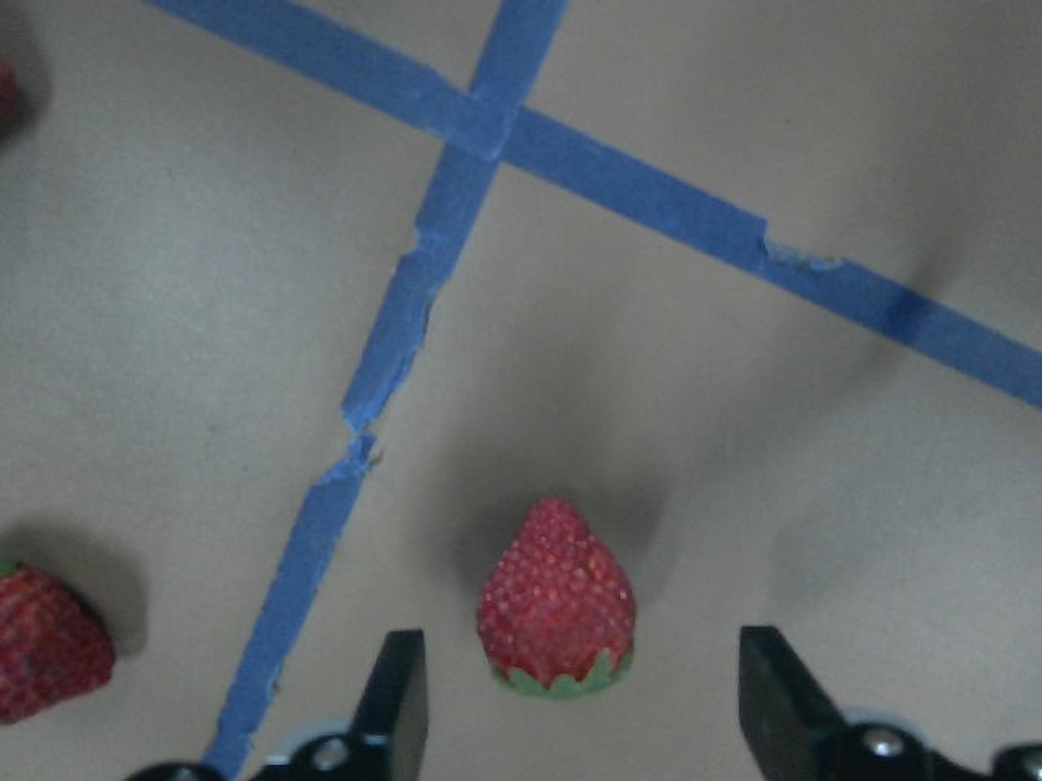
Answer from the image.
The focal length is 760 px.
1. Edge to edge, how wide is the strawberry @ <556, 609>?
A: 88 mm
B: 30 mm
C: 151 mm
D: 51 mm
B: 30 mm
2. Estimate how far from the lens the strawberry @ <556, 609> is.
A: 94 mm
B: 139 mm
B: 139 mm
